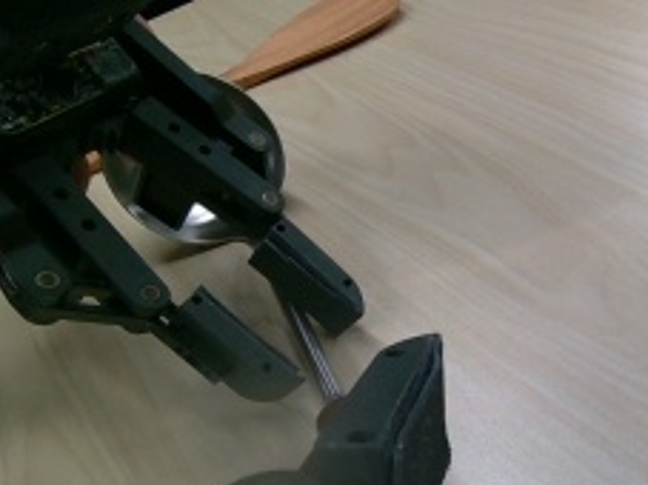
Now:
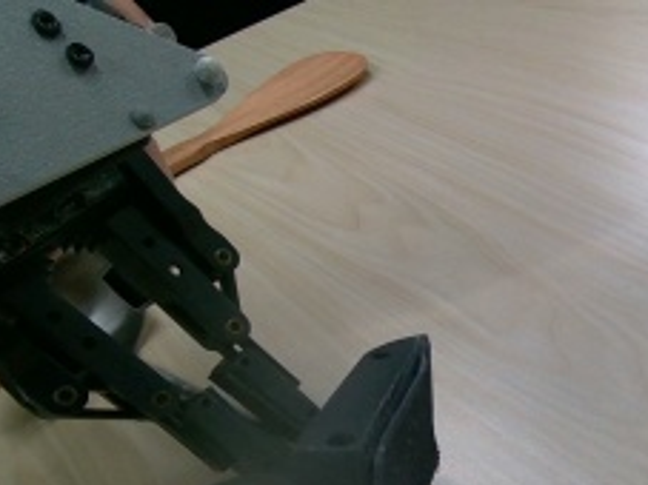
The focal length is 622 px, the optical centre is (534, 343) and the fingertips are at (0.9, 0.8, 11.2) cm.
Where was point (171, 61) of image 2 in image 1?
out of view
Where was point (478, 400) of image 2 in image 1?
[523, 361]
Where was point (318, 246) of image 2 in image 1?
[347, 192]
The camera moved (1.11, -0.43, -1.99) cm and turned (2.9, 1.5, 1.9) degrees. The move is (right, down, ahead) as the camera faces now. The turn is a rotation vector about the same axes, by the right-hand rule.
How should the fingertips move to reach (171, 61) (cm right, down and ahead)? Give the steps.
In image 1: out of view, so can't triangulate
Depth ≈ 13.2 cm
Right of the camera ≈ -7.8 cm
Down from the camera ≈ -6.1 cm
From the fingertips = (right, down, depth) - fingertips = (-7.8, -6.1, 13.2) - (0.9, 0.8, 11.2) = (-8.7, -6.9, 2.0) cm
Between the fingers? no
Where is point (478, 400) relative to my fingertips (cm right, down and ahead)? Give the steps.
In image 1: (523, 361)
Lens distortion: small
Without the rotation = (523, 361) rotated by (-2.9, -1.5, -1.9) degrees = (508, 393)
Parallax in x = 508 - 478 = 30 px
Pixels from centre = 508 - 534 = -26 px
Depth = (focal length × move right - pixels from centre × move ahead) / parallax = (622 × 1.11 - (-26) × (-1.99)) / 30 = (690.42 - 51.74) / 30 = 638.68 / 30 = 21.3 cm
Right of the camera = (x - centre x) × depth / focal length = (478 - 534) × 21.3 / 622 = -1.9 cm
Down from the camera = (y - centre y) × depth / focal length = (400 - 343) × 21.3 / 622 = 2.0 cm
From the fingertips = (right, down, depth) - fingertips = (-1.9, 2.0, 21.3) - (0.9, 0.8, 11.2) = (-2.8, 1.2, 10.1) cm
Between the fingers? no
